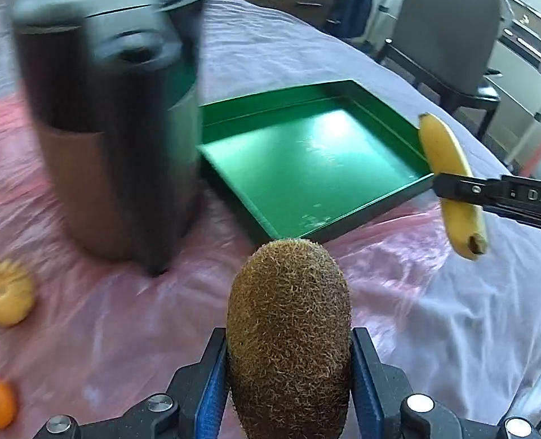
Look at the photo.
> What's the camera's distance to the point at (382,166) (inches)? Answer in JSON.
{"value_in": 17.1}
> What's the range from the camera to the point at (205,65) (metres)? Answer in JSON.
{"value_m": 0.518}
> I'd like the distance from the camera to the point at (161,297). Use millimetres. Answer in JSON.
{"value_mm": 267}
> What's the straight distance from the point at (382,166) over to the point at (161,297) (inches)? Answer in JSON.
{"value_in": 12.5}
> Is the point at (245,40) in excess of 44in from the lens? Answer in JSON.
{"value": false}
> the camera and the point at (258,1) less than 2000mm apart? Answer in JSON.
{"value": true}
